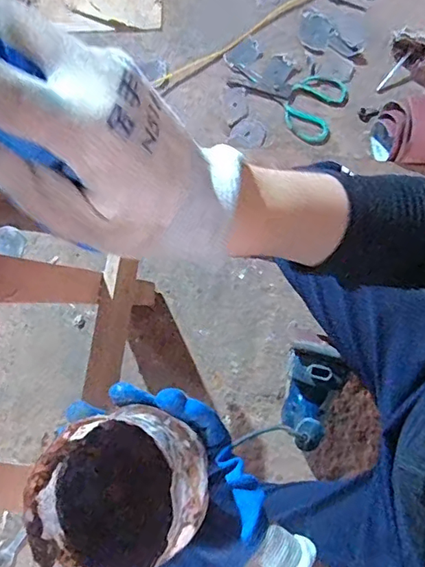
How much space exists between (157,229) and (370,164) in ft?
2.48

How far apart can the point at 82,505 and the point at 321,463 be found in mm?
579

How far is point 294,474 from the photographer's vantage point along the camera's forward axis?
0.82 m

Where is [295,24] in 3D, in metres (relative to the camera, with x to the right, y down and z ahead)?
(0.165, -0.513, 0.991)

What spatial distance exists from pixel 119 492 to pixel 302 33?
93.7 centimetres

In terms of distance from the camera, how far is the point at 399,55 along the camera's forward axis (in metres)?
0.95

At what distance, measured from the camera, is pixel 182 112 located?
98.5 cm

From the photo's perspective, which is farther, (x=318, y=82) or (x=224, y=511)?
(x=318, y=82)

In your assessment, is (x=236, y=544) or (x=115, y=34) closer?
(x=236, y=544)

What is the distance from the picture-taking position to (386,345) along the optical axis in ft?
1.91

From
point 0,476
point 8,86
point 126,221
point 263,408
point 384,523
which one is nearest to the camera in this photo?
point 8,86

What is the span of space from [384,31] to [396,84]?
114 mm

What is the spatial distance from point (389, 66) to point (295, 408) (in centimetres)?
68.4

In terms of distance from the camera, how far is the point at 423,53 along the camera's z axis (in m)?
0.92

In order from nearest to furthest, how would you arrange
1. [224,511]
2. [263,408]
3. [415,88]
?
[224,511], [263,408], [415,88]

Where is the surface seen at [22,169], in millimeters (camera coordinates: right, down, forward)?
(-66, -40, 177)

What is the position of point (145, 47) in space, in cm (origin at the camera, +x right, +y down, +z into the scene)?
(-13.5, -48.2, 103.3)

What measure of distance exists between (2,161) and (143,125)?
0.165 ft

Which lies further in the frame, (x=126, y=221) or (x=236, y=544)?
(x=236, y=544)

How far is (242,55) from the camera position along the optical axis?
985mm

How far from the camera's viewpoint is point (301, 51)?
97.9cm

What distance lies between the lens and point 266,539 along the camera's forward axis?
31.8cm

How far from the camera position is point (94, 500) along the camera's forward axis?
32.9 cm
